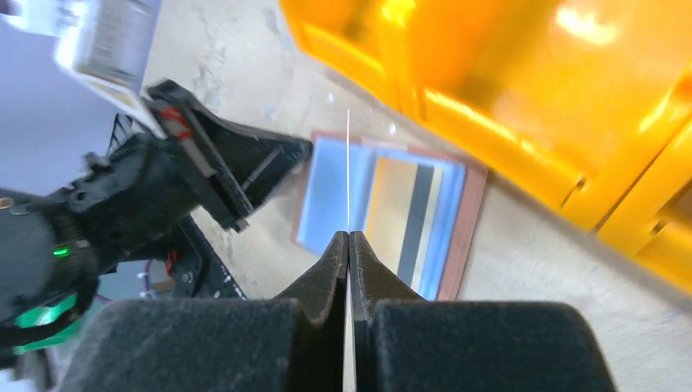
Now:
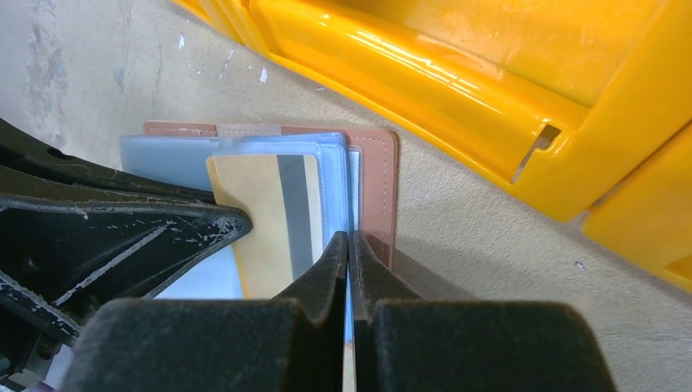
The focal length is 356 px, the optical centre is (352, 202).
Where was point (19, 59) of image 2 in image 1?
hidden
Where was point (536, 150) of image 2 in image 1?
[574, 191]
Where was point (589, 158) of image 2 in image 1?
[598, 193]
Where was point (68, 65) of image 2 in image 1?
[223, 98]
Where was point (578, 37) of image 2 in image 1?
[603, 137]
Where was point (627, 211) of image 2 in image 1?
[614, 219]
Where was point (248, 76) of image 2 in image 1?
[380, 127]
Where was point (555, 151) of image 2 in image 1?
[584, 191]
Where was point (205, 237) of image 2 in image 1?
moved
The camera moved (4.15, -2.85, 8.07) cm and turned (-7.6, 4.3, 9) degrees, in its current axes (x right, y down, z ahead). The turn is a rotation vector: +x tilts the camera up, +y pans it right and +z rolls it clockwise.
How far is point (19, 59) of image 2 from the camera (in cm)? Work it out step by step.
In image 1: hidden, so can't triangulate
Estimated depth ≈ 36.1 cm
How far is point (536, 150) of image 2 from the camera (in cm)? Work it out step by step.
In image 1: (574, 191)
Lens distortion: small
Corrected for the turn = (574, 191) rotated by (7.6, -4.3, -9) degrees = (534, 113)
Parallax in y = 113 − 150 = -37 px
Pixels from centre = 113 − 202 = -89 px
Depth = (focal length × move down − pixels from centre × move ahead) ÷ parallax = (356 × (-2.85) − (-89) × 8.07) ÷ (-37) = (-1014.6 − (-718.23)) ÷ (-37) = -296.37 ÷ (-37) = 8.0 cm
